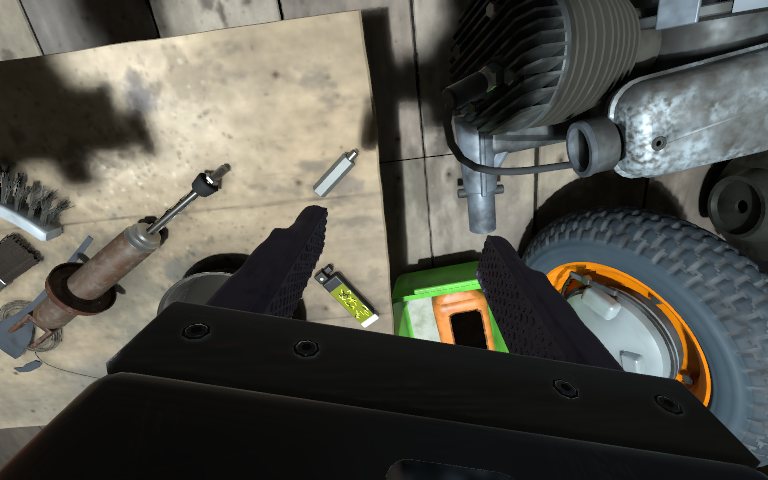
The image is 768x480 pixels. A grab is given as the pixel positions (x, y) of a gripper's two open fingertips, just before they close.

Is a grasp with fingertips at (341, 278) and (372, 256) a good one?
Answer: No

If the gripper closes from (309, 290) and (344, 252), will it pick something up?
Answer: Yes

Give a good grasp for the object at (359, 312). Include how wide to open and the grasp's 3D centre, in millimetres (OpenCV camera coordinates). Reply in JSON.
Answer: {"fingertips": [[333, 304], [362, 282]], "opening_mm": 45, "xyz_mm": [-41, 61, 404]}

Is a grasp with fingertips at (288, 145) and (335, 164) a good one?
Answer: No

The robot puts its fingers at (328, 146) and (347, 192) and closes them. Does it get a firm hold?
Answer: Yes

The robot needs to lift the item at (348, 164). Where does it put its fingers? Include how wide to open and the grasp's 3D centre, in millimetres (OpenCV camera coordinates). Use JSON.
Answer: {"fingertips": [[323, 157], [351, 184]], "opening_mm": 37, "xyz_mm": [-46, -68, 351]}

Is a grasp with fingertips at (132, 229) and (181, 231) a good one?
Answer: No

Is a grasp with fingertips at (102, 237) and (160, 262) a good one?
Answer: Yes

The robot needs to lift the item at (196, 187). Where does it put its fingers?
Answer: [[139, 209], [174, 250]]

